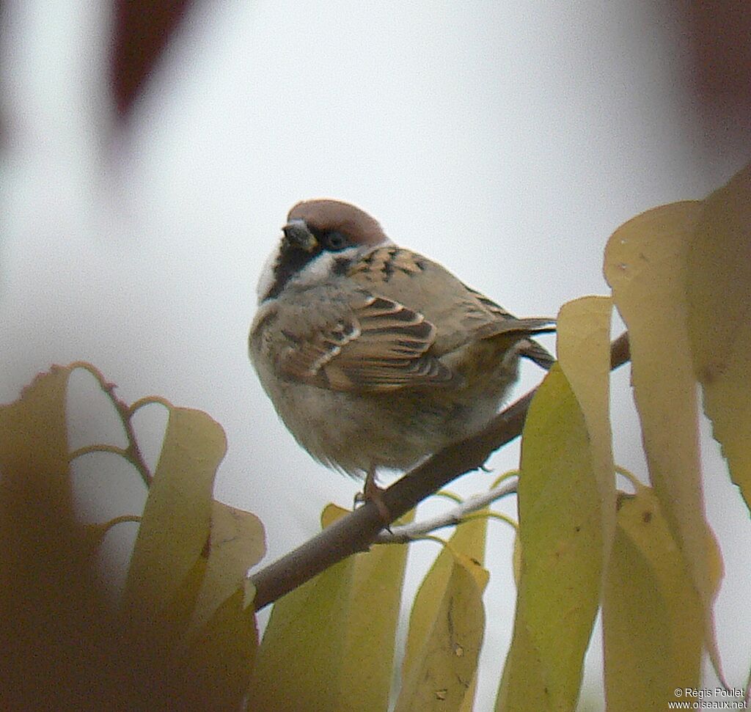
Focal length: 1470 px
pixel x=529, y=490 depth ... 30.2 centimeters
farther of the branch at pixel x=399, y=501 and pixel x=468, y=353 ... pixel x=468, y=353
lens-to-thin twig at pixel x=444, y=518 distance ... 37.4 centimeters
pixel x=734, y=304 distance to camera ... 28.0 centimeters
